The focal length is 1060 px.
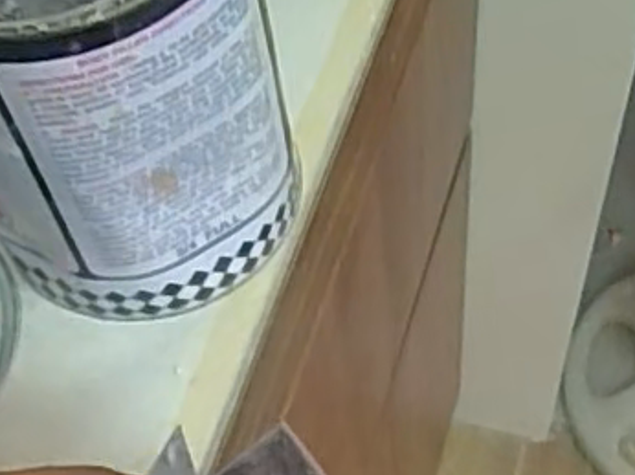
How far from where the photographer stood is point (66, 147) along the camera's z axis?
41.8 cm

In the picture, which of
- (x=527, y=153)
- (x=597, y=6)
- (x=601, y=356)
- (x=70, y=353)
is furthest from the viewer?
(x=601, y=356)

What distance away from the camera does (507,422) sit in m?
1.492

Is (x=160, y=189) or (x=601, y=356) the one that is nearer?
(x=160, y=189)

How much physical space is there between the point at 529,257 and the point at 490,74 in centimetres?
26.3

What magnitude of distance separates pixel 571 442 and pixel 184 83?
1.187 m

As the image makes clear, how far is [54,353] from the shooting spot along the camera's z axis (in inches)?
21.10

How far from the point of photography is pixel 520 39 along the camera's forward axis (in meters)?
1.095

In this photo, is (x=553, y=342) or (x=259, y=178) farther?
(x=553, y=342)

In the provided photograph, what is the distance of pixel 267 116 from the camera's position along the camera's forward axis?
1.564ft

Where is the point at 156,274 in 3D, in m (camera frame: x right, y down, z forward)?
(-0.075, 0.017, 0.502)

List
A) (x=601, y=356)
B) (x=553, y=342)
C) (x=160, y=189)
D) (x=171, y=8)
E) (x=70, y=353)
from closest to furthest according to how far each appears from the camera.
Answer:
(x=171, y=8), (x=160, y=189), (x=70, y=353), (x=553, y=342), (x=601, y=356)

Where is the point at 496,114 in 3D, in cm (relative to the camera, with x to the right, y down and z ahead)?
(20.2, -13.8, 118.4)

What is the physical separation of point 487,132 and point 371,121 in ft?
2.110

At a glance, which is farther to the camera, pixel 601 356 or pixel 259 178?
pixel 601 356

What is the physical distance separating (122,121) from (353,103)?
0.710 feet

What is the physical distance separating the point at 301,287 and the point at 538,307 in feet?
2.772

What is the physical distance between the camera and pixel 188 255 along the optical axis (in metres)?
0.505

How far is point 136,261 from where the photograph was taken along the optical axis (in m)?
0.489

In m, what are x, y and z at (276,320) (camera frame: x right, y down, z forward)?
(-0.020, 0.041, 0.528)

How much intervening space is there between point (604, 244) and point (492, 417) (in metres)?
0.373

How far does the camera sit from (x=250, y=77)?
17.70 inches

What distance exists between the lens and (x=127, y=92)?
404 mm
